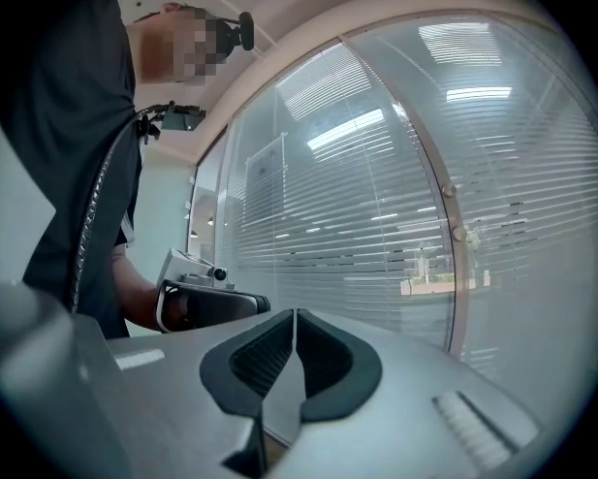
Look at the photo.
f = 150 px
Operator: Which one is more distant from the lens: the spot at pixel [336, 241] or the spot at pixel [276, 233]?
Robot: spot at pixel [276, 233]
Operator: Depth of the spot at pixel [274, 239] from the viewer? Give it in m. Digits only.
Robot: 0.61
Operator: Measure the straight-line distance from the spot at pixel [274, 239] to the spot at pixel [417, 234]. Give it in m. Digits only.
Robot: 0.50
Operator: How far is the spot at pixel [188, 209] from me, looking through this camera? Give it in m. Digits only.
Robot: 1.66
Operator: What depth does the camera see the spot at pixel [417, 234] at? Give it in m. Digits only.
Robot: 0.32
